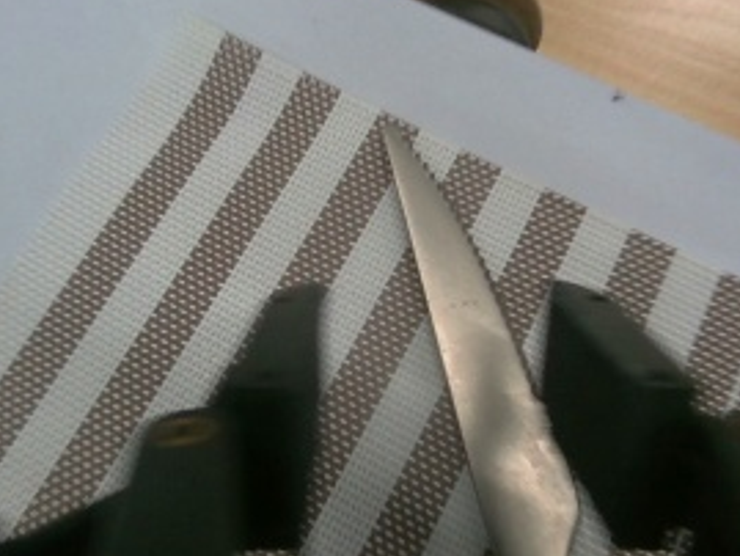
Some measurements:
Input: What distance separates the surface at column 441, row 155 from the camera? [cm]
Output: Depth: 15.0 centimetres.
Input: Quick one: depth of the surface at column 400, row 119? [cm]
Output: 15.3 centimetres.
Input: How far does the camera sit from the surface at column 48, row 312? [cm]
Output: Looks like 14.1 centimetres.
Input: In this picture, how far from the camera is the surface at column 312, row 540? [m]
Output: About 0.123 metres from the camera.
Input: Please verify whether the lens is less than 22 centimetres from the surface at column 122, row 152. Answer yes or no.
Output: yes
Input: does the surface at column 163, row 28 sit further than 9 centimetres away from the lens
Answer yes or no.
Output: yes
